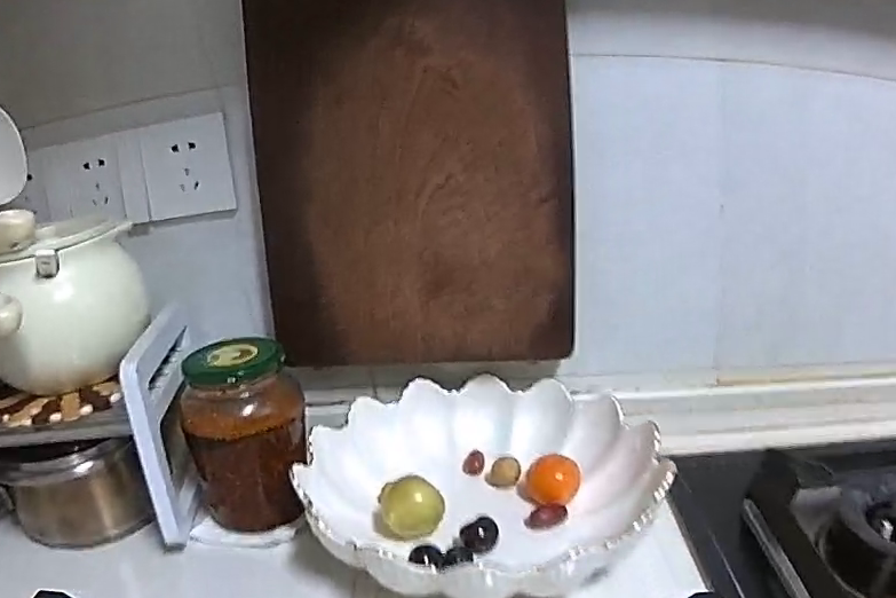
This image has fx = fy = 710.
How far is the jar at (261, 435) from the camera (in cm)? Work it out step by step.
Physical size ~ 9.4 cm
Edges: (184, 435), (304, 435)
Size in the image = 304 - 184 = 120 px
Distance = focal length * physical size / size in the image = 710 * 9.4 / 120 = 55.6 cm
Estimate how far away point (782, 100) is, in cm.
51.7
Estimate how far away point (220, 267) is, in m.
0.636
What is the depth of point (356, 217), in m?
0.577
